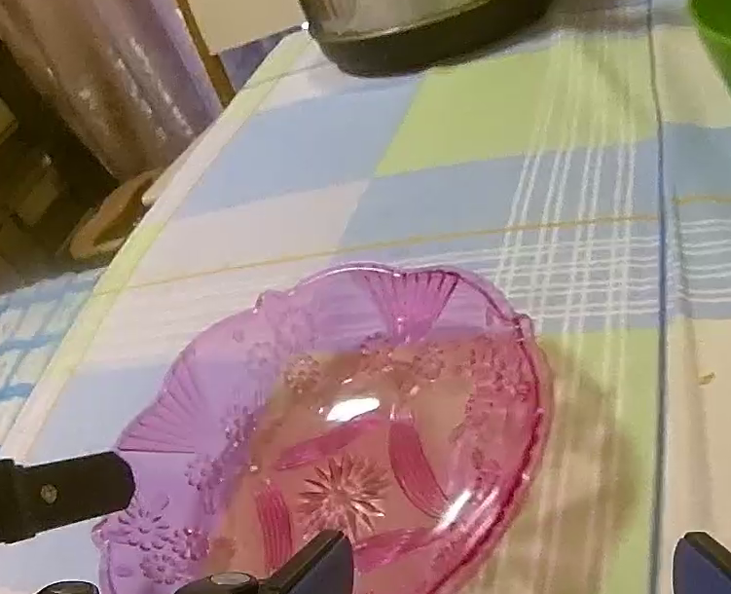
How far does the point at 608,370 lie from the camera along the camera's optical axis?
10.35 inches

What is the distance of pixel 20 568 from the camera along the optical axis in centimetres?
32.6

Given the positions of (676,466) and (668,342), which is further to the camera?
(668,342)

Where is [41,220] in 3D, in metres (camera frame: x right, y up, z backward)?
(-1.030, 0.254, -2.133)

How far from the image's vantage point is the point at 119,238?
1.898 metres

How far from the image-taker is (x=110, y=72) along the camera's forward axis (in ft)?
6.441

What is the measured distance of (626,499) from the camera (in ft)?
0.720

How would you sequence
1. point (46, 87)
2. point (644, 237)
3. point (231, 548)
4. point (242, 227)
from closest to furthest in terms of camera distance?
point (231, 548), point (644, 237), point (242, 227), point (46, 87)

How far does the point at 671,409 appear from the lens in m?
0.238

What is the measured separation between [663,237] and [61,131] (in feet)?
7.407

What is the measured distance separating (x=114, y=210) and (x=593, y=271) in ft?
6.490

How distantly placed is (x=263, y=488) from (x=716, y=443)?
0.587 ft

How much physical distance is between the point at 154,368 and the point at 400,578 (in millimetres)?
217

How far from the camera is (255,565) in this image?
26.5cm

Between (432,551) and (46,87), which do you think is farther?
(46,87)

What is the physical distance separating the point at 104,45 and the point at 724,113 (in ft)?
6.242

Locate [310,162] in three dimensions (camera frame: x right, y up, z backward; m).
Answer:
(-0.040, 0.094, -0.503)

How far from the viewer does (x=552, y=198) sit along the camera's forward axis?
362 millimetres

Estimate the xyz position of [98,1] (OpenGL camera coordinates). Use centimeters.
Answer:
(-75.0, 79.8, -177.6)

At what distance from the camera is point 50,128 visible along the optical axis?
85.58 inches

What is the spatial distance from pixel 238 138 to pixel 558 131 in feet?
0.961

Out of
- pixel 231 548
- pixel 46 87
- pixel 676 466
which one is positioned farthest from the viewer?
pixel 46 87

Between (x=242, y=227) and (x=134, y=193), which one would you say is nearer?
(x=242, y=227)
